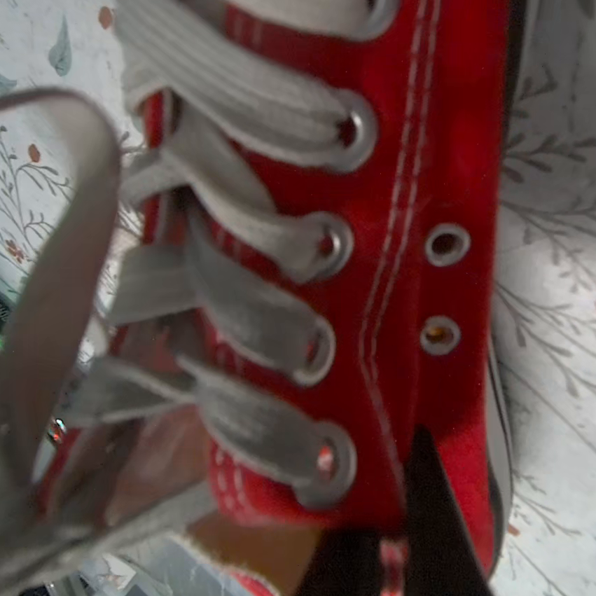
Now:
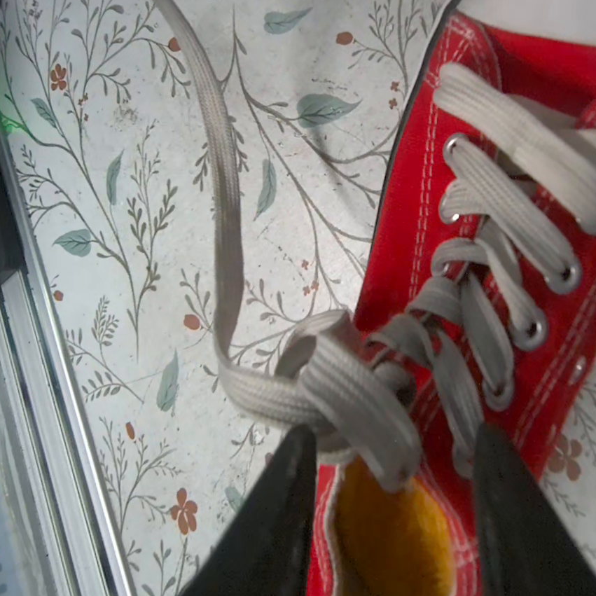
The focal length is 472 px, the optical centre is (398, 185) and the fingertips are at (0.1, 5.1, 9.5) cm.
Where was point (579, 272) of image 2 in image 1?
[369, 117]
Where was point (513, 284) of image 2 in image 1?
[245, 207]
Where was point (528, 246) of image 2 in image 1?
[246, 123]
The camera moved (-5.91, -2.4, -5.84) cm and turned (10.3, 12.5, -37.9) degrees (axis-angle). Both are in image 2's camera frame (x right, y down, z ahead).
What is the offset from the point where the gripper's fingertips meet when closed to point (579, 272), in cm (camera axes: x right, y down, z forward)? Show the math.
In image 1: (369, 117)
Lens distortion: small
Corrected for the turn = (369, 117) rotated by (-10.3, -12.5, 37.9) degrees = (293, 159)
Shift in x = 293 - 579 = -286 px
Pixels from centre = 293 - 398 = -105 px
Depth = (focal length * move right - pixels from centre * move ahead) / shift = (472 * (-5.91) - (-105) * (-5.84)) / (-286) = (-2789.52 - 613.2) / (-286) = -3402.72 / (-286) = 11.9 cm
Right of the camera: about 4.6 cm
Down from the camera: about 2.0 cm
Offset = (right, down, depth) - fingertips = (4.6, 2.0, 11.9) - (0.1, 5.1, 9.5) = (4.5, -3.1, 2.4) cm
Is that point where the fingertips would close? no
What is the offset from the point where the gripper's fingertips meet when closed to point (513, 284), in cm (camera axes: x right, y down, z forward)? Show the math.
In image 1: (245, 207)
Lens distortion: small
Corrected for the turn = (245, 207) rotated by (-10.3, -12.5, 37.9) degrees = (120, 148)
Shift in x = 120 - 513 = -393 px
Pixels from centre = 120 - 398 = -278 px
Depth = (focal length * move right - pixels from centre * move ahead) / shift = (472 * (-5.91) - (-278) * (-5.84)) / (-393) = (-2789.52 - 1623.52) / (-393) = -4413.04 / (-393) = 11.2 cm
Right of the camera: about 2.7 cm
Down from the camera: about 2.2 cm
Offset = (right, down, depth) - fingertips = (2.7, 2.2, 11.2) - (0.1, 5.1, 9.5) = (2.6, -2.9, 1.7) cm
Is that point where the fingertips would close? no
